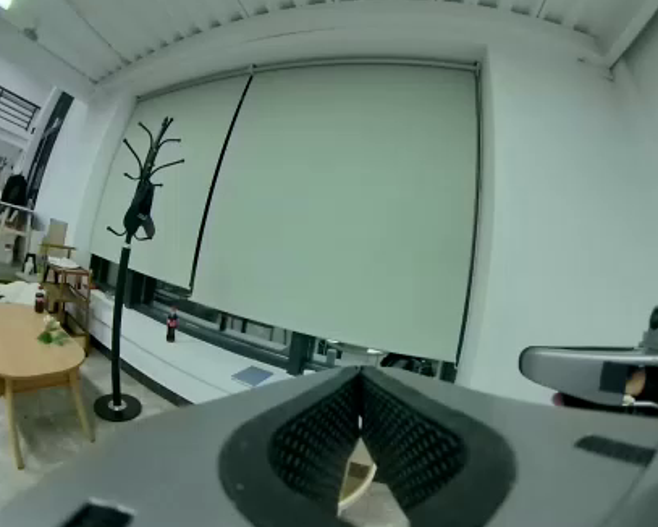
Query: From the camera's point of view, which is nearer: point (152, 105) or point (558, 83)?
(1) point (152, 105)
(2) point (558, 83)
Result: (2) point (558, 83)
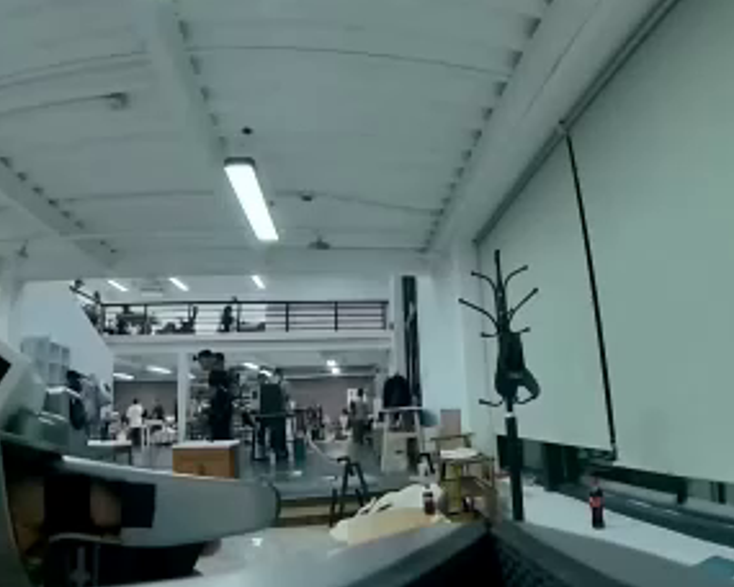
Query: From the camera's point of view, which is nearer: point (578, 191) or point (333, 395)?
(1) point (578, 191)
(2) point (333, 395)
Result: (1) point (578, 191)
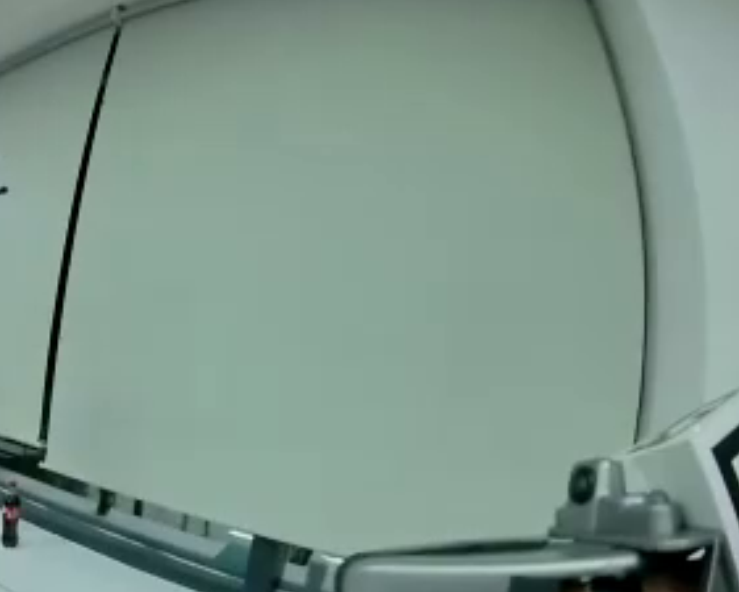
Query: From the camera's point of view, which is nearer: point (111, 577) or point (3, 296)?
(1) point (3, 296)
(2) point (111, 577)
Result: (2) point (111, 577)
